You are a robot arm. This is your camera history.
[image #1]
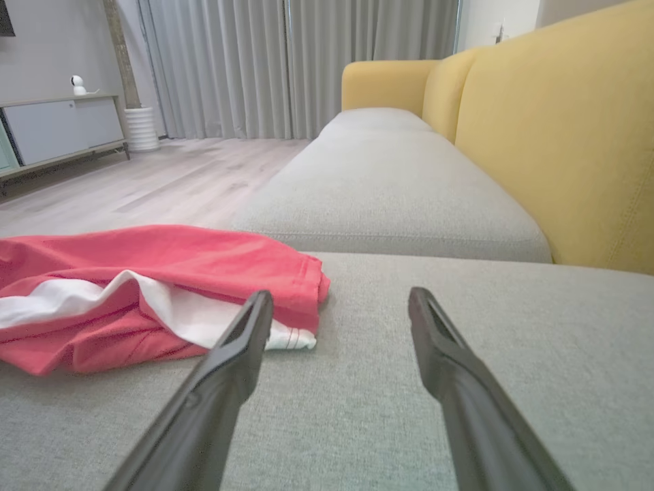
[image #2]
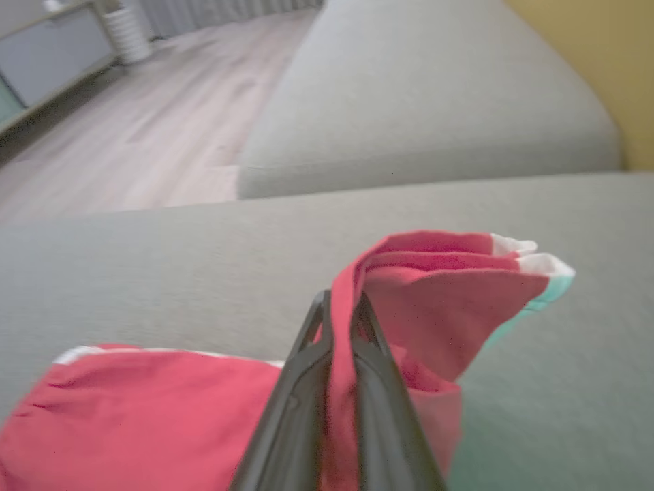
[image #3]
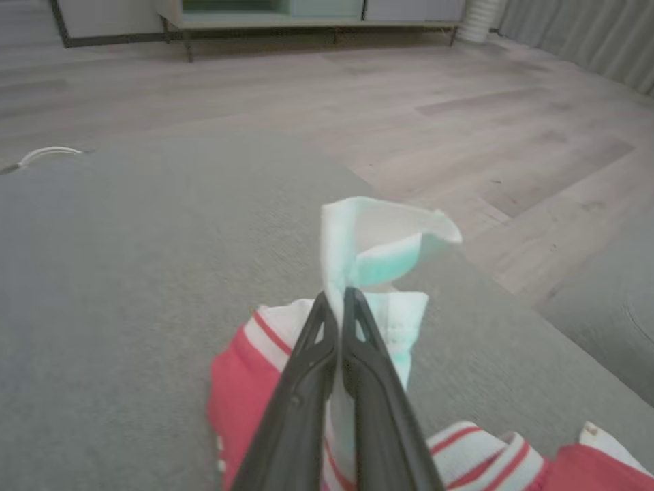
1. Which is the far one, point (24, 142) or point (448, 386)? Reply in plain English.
Between point (24, 142) and point (448, 386), the greater distance from the camera belongs to point (24, 142).
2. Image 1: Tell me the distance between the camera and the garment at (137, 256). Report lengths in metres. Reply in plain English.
Judging by eye, the garment at (137, 256) is 0.28 metres from the camera.
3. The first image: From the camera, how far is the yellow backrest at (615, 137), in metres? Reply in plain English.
The distance from the camera to the yellow backrest at (615, 137) is 0.44 metres.
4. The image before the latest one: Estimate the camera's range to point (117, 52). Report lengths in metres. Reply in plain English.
From the lens, point (117, 52) is about 2.56 metres away.
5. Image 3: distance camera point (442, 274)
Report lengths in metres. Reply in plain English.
Looking through the camera, point (442, 274) is about 0.28 metres away.
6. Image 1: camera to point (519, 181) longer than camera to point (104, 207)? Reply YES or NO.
NO
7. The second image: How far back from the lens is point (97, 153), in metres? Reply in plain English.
The estimated depth of point (97, 153) from the camera is 1.63 metres.
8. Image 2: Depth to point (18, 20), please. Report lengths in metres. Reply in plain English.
Relative to the camera, point (18, 20) sits at a depth of 2.19 metres.
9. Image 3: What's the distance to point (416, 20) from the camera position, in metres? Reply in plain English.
The camera sees point (416, 20) at a depth of 2.21 metres.
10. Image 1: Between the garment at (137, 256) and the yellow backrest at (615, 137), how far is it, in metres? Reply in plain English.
The 3D distance between the yellow backrest at (615, 137) and the garment at (137, 256) comes to 0.58 metres.
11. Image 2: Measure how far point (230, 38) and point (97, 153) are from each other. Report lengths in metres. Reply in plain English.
The vector from point (230, 38) to point (97, 153) has a length of 1.72 metres.
